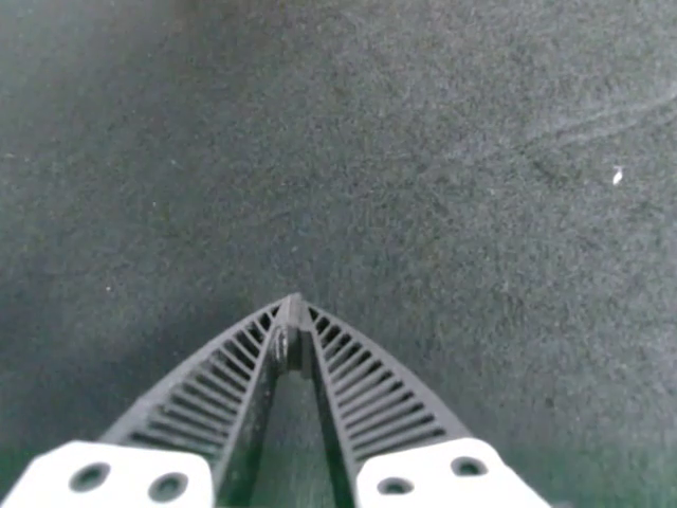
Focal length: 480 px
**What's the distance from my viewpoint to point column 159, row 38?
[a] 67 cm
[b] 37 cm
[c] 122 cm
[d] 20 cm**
[d]

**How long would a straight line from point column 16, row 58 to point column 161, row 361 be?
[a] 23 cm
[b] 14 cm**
[b]

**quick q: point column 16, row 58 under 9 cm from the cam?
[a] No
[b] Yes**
[a]

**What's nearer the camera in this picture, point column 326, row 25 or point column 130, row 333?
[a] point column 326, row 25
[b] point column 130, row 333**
[b]

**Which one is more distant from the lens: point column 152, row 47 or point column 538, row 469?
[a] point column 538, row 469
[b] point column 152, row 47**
[b]

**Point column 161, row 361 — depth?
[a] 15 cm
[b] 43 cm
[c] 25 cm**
[a]

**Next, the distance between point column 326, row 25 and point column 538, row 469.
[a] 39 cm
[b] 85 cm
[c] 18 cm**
[c]

